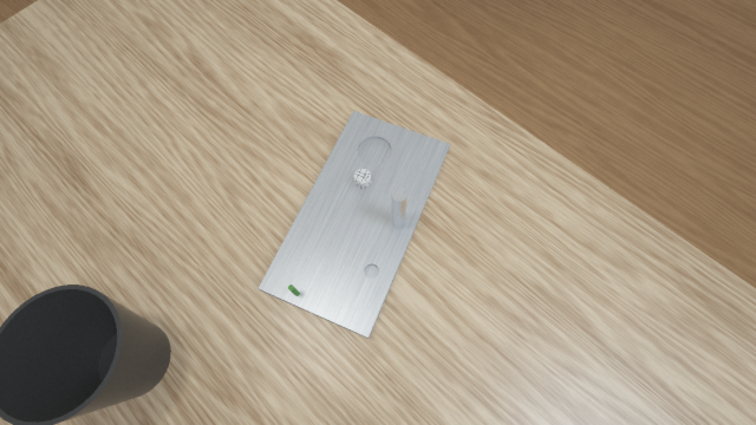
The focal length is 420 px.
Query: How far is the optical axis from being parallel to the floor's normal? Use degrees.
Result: 22
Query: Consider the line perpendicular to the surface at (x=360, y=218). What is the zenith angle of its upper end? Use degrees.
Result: 0
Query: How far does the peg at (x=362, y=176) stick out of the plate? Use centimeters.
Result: 1
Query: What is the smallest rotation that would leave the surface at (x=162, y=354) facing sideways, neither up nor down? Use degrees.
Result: 8
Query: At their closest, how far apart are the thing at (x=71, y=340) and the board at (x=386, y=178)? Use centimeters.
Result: 8
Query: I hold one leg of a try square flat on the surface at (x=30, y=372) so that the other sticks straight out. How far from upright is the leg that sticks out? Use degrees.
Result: 81
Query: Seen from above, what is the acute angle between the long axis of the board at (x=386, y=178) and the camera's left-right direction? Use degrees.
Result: 67
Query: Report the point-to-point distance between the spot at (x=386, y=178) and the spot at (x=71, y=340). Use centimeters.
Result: 28
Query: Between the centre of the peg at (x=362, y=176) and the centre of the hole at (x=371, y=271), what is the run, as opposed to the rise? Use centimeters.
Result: 8
